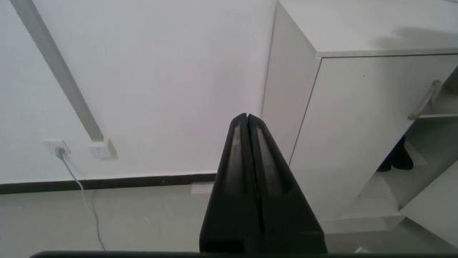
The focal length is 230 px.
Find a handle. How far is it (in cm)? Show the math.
Pixel: (430, 97)
Opposite edges: (413, 119), (440, 82)
Apparent span = √((440 - 413)² + (119 - 82)²) = 46 px
Physical span ≈ 8.9 cm
Distance = focal length · physical span / apparent span = 230 · 8.9 / 46 = 44.5 cm
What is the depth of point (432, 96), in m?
0.460
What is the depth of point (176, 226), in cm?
97.9
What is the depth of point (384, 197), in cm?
94.0
